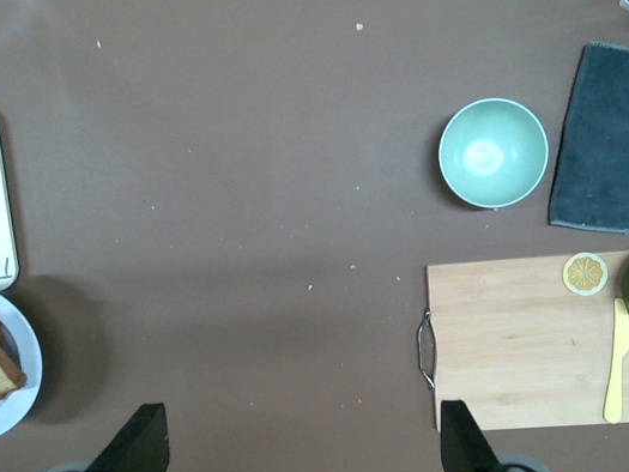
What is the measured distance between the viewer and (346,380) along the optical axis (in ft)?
2.146

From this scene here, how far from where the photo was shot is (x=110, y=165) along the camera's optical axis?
661 mm

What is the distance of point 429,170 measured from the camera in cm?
62.0

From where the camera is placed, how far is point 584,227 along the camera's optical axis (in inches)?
23.69

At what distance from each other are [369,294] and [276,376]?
18.0cm

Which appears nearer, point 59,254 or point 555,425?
point 555,425

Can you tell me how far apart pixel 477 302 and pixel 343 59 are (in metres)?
0.372

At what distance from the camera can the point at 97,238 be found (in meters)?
0.672

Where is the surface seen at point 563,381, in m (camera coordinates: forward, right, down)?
(0.611, 0.340, 0.199)

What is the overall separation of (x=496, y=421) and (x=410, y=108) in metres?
0.444

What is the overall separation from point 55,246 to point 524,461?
28.90 inches

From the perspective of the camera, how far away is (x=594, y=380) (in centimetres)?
60.7

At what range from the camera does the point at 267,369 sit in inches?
26.13

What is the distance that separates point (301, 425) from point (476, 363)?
0.864 ft

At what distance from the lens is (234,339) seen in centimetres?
66.4

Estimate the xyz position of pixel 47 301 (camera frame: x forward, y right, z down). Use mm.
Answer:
(688, -388, 95)

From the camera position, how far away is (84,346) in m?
0.688

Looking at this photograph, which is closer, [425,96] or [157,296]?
[425,96]

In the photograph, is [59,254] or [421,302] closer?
[421,302]

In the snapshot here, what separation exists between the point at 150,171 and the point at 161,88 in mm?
116

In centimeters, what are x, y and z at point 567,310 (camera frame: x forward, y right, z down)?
(60.3, 34.0, 10.1)
